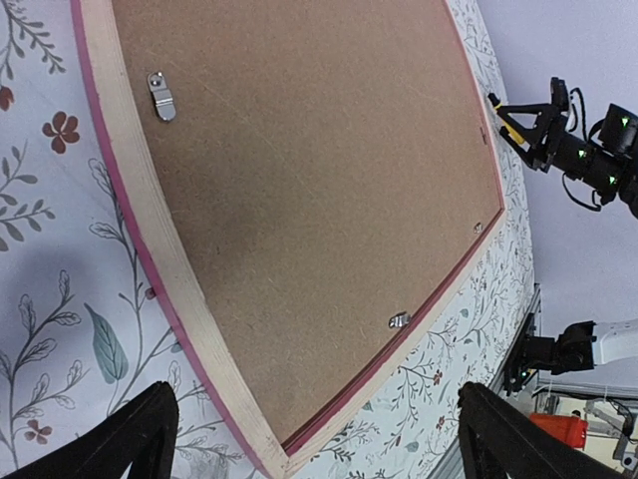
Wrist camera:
Prompt: I need to know which of the spot at (461,346) and the spot at (381,239) is farther from the camera.
Response: The spot at (461,346)

Prompt: I need to know which of the spot at (282,75) and the spot at (492,271) is farther from the camera.
Response: The spot at (492,271)

Prompt: I need to know which of the spot at (28,190) and the spot at (524,41) is farther from the camera.
Response: The spot at (524,41)

Prompt: I want to know how far the spot at (461,346) is from the spot at (282,75).
Response: 32.6 centimetres

Prompt: Camera distance of the spot at (200,196)?
Response: 13.8 centimetres

Prompt: distance the spot at (524,41) and the spot at (381,239)
Response: 63.7 centimetres

Prompt: How far do you reckon the spot at (492,271) is from the spot at (200,196)?
Response: 41.1 centimetres

